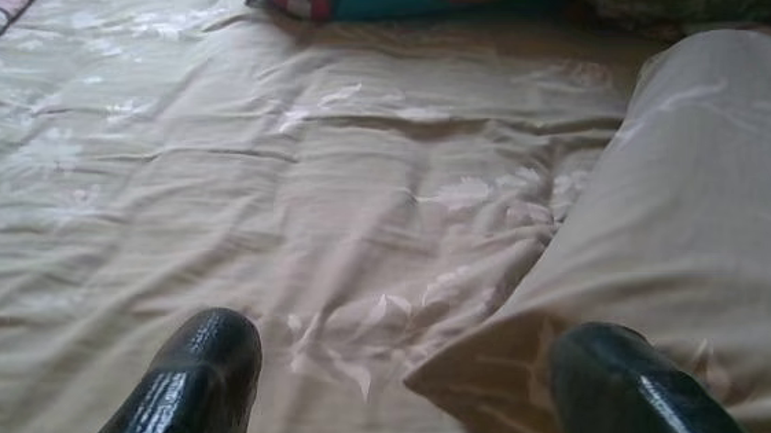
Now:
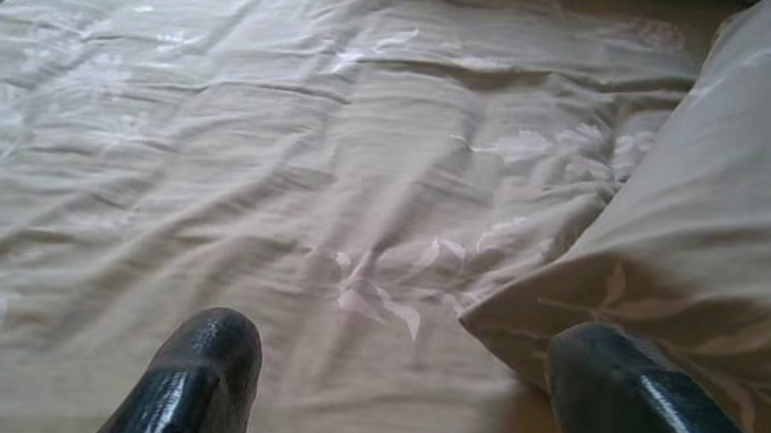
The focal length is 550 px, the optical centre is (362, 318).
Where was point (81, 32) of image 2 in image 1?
[32, 106]
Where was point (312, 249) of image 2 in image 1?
[264, 314]
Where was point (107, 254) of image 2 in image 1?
[62, 335]
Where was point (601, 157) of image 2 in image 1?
[540, 199]
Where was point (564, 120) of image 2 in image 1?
[503, 165]
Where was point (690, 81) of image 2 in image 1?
[619, 121]
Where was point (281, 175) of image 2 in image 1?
[231, 240]
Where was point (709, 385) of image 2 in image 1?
hidden
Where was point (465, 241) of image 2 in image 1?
[411, 295]
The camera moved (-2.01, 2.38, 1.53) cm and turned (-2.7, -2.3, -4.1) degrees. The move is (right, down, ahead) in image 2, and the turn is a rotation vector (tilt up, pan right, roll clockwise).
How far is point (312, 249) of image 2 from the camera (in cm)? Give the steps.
In image 1: (264, 314)
Lens distortion: small
Corrected for the turn = (264, 314) rotated by (2.7, 2.3, 4.1) degrees = (288, 282)
Disparity in y = 282 − 249 = 33 px
Pixels from centre = 282 − 318 = -36 px
Depth = (focal length × move down − pixels from centre × move ahead) / disparity = (550 × 2.38 − (-36) × 1.53) / 33 = (1309 − (-55.08)) / 33 = 1364.08 / 33 = 41.3 cm
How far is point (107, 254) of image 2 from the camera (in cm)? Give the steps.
In image 1: (62, 335)
Lens distortion: small
Corrected for the turn = (62, 335) rotated by (2.7, 2.3, 4.1) degrees = (90, 289)
Disparity in y = 289 − 254 = 35 px
Pixels from centre = 289 − 318 = -29 px
Depth = (focal length × move down − pixels from centre × move ahead) / disparity = (550 × 2.38 − (-29) × 1.53) / 35 = (1309 − (-44.37)) / 35 = 1353.37 / 35 = 38.7 cm
